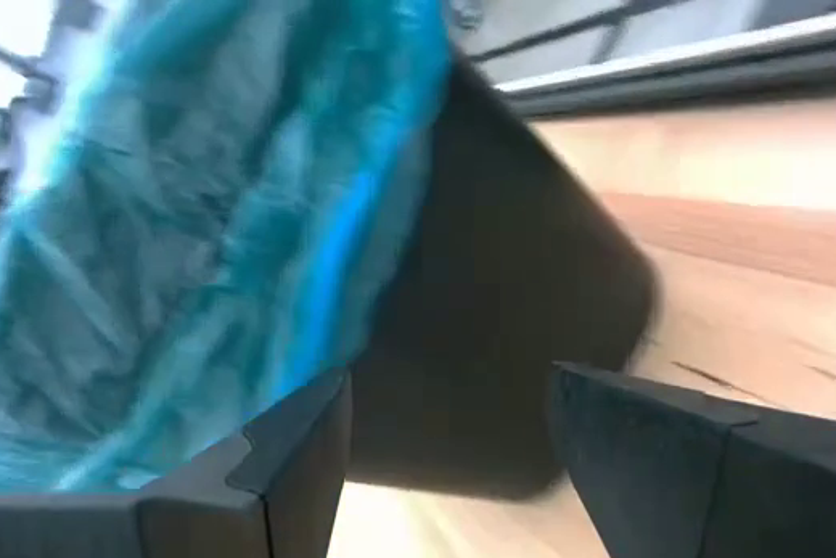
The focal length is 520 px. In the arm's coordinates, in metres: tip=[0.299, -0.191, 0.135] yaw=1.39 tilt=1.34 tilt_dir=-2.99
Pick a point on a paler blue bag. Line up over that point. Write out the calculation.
Paler blue bag: at (66, 364)
Spot straight below the gripper: (787, 543)
Error right in the image ≈ -0.077 m
Error up in the image ≈ 0.021 m
Image right, in the arm's axes = (cos(yaw), sin(yaw)) = (cos(1.39), sin(1.39)) = (0.180, 0.984)
Image up, in the arm's axes = (-sin(yaw), cos(yaw)) = (-0.984, 0.180)
Move = error right × image right + error up × image up = -0.077 × (0.180, 0.984) + 0.021 × (-0.984, 0.180) = (-0.035, -0.072) m
Target = tip + move = (0.299, -0.191) + (-0.035, -0.072) = (0.264, -0.263) m
Length of the move = √((-0.035)² + (-0.072)²) = 0.080 m
Lined up already (within 0.02 m)? 0.080 ≥ 0.02, so no
